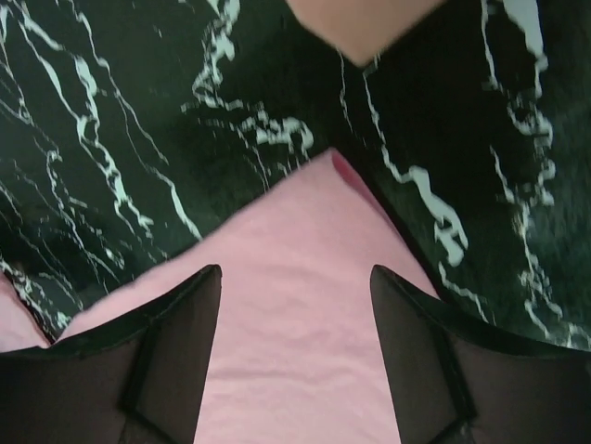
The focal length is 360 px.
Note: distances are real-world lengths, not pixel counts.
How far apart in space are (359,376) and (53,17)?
0.284 m

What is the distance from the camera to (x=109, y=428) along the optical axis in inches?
2.60

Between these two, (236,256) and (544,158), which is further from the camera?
(236,256)

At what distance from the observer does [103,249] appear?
0.283 metres

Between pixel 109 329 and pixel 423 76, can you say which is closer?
pixel 109 329

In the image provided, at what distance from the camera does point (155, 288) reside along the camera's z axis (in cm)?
27.6

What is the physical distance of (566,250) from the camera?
6.13 inches

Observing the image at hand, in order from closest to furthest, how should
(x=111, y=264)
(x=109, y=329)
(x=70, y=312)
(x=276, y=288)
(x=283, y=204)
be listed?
(x=109, y=329)
(x=283, y=204)
(x=276, y=288)
(x=111, y=264)
(x=70, y=312)

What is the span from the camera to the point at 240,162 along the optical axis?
0.201m

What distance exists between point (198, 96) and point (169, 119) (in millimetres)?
26

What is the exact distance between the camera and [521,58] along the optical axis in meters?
0.134

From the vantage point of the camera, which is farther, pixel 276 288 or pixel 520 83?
pixel 276 288

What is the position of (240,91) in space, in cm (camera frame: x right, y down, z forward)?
(-2.8, -6.6, 18.3)

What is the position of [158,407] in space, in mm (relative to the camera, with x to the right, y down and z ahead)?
(-32, 43, 84)

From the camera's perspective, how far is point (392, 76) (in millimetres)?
154

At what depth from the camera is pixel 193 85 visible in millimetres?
192

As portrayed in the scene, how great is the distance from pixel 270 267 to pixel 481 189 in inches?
4.89

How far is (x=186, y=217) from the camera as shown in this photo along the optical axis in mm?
235

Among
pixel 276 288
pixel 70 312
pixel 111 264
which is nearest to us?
pixel 276 288

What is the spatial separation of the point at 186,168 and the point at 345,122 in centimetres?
10.2

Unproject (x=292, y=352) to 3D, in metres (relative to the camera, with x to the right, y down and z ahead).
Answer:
(-0.002, 0.089, 0.248)

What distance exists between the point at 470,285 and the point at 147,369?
0.515 feet

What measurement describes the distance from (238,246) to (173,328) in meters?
0.133
